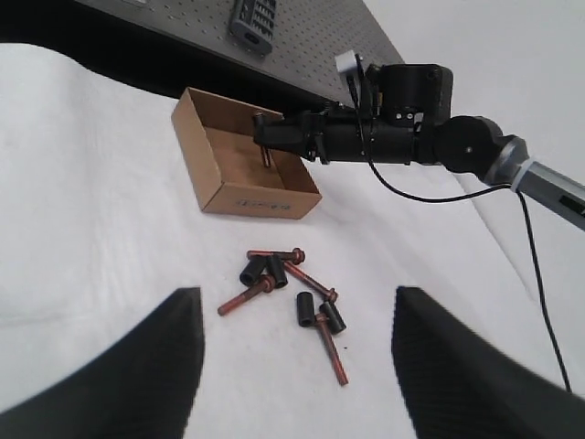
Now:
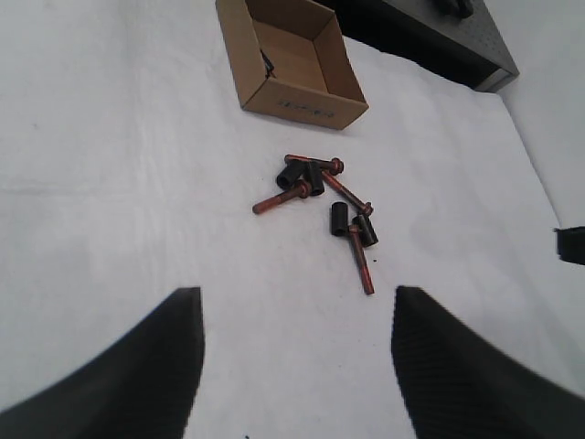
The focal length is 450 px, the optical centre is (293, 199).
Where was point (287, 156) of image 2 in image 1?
[249, 252]
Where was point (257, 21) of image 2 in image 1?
[212, 128]
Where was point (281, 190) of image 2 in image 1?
[245, 288]
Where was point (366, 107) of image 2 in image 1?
[320, 197]
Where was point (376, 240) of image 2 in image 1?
[344, 327]
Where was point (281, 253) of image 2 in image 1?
[249, 353]
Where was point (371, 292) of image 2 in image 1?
[345, 382]
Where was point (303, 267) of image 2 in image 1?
[272, 365]
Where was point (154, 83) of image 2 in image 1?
[115, 200]
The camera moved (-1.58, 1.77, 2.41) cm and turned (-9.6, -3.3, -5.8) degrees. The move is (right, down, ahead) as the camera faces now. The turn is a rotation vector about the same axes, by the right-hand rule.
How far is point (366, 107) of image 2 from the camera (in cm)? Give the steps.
Same point in image 1: (320, 197)
Lens distortion: small
With the camera's turn undone = (320, 197) rotated by (9.6, 3.3, 5.8) degrees = (351, 125)
Shift in y = 125 - 107 = 18 px
Pixels from centre = 125 - 199 = -74 px
Depth = (focal length × move down - pixels from centre × move ahead) / shift = (450 × 1.77 - (-74) × 2.41) / 18 = (796.5 - (-178.34)) / 18 = 974.84 / 18 = 54.2 cm
